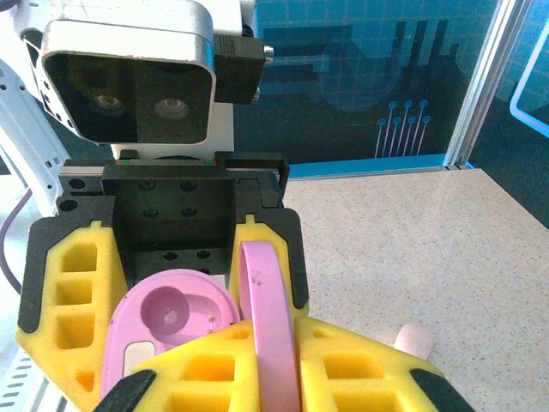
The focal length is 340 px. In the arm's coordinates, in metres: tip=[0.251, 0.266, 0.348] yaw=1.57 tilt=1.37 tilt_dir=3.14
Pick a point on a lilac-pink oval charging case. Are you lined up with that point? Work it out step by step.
Lilac-pink oval charging case: pixel (176, 306)
Spot straight below the gripper: (280, 334)
Gap right in the picture ≈ -0.034 m
Gap up in the picture ≈ 0.015 m
Picture right, in the arm's axes = (cos(yaw), sin(yaw)) = (cos(1.57), sin(1.57)) = (0.001, 1.000)
Picture up, in the arm's axes = (-sin(yaw), cos(yaw)) = (-1.000, 0.001)
Move = gap right × picture right + gap up × picture up = -0.034 × (0.001, 1.000) + 0.015 × (-1.000, 0.001) = (-0.015, -0.034) m
New position = tip + move = (0.251, 0.266) + (-0.015, -0.034) = (0.236, 0.232) m
Distance to move = √((-0.015)² + (-0.034)²) = 0.037 m
Lined up (within 0.02 m)? 0.037 ≥ 0.02, so no
